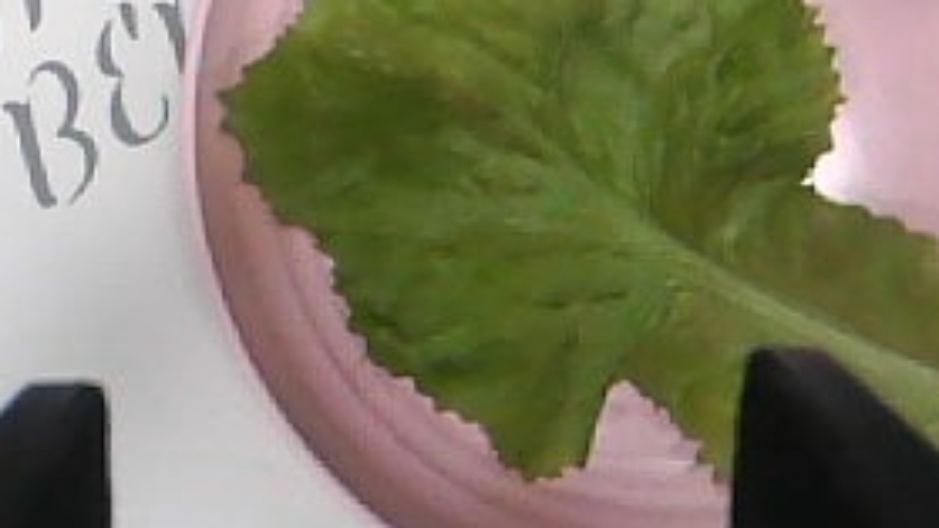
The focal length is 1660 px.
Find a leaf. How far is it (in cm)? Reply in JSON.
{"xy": [553, 95], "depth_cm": 34.7}
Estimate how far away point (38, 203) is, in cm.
37.1
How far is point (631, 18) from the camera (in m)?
0.347
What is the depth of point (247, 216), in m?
0.354
